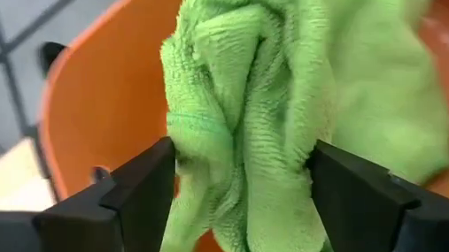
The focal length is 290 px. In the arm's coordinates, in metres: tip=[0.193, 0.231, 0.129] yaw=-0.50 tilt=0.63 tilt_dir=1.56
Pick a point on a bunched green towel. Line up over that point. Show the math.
Bunched green towel: at (253, 103)
Going straight down, the gripper lands at: (237, 155)
Offset right in the image: about 0.007 m
Offset up in the image: about 0.019 m
Image right, in the arm's axes = (cos(yaw), sin(yaw)) = (cos(-0.50), sin(-0.50)) = (0.878, -0.479)
Image up, in the arm's axes = (-sin(yaw), cos(yaw)) = (0.479, 0.878)
Move = offset right * image right + offset up * image up = 0.007 * (0.878, -0.479) + 0.019 * (0.479, 0.878) = (0.015, 0.013) m
New position = tip + move = (0.193, 0.231) + (0.015, 0.013) = (0.208, 0.244) m
Distance to move = sqrt(0.015^2 + 0.013^2) = 0.01985 m
Lined up to begin with (within 0.02 m)? 0.01985 < 0.02, so yes
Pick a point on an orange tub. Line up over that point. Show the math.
Orange tub: at (94, 94)
Going straight down, the gripper lands at: (237, 155)
Offset right in the image: about -0.121 m
Offset up in the image: about 0.046 m
Image right, in the arm's axes = (cos(yaw), sin(yaw)) = (cos(-0.50), sin(-0.50)) = (0.878, -0.479)
Image up, in the arm's axes = (-sin(yaw), cos(yaw)) = (0.479, 0.878)
Move = offset right * image right + offset up * image up = -0.121 * (0.878, -0.479) + 0.046 * (0.479, 0.878) = (-0.084, 0.098) m
New position = tip + move = (0.193, 0.231) + (-0.084, 0.098) = (0.109, 0.329) m
Distance to move = sqrt((-0.084)^2 + 0.098^2) = 0.129 m
Lined up to begin with (within 0.02 m)? 0.129 >= 0.02, so no
